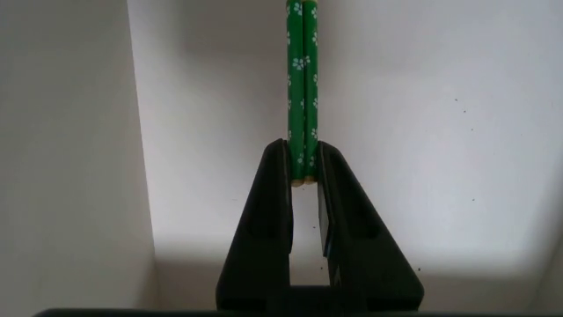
Query: what depth is the spot at x=522, y=224 at
[mm]
Result: 223
Query: camera to the spot at x=58, y=26 distance pls
[mm]
Result: 130
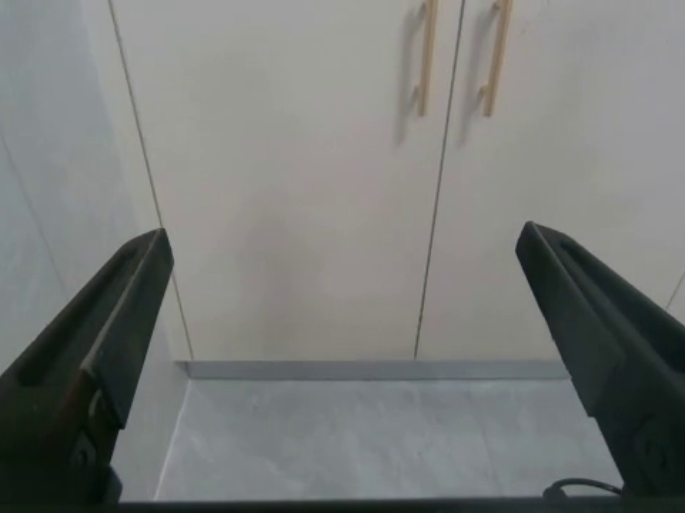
Query: what depth is the spot at x=371, y=318 at
[mm]
Result: 780
Query: camera to the double cabinet doors at x=457, y=170 distance pls
[mm]
Result: 640
